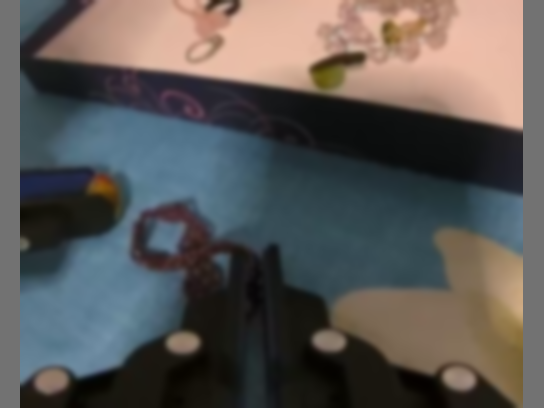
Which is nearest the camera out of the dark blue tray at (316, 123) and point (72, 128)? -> dark blue tray at (316, 123)
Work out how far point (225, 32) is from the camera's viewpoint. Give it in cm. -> 22.1
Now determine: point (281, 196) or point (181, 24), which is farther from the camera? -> point (181, 24)
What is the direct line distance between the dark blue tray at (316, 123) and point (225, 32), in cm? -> 10.8
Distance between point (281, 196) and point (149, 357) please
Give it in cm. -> 9.0
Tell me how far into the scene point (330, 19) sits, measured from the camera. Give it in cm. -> 20.7
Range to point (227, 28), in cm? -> 22.3
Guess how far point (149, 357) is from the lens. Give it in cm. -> 7.5
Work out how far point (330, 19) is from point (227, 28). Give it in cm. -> 6.0
